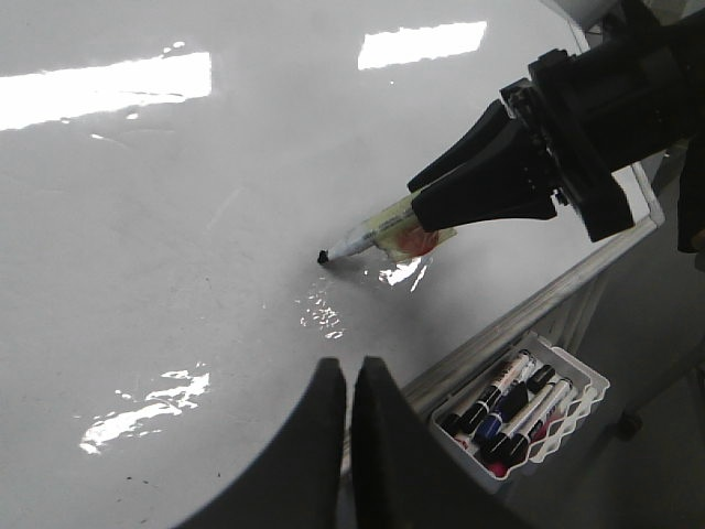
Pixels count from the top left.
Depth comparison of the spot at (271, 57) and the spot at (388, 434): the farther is the spot at (271, 57).
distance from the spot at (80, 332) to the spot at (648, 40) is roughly 29.1 centimeters
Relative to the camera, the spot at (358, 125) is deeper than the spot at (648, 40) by 13.5 centimeters.
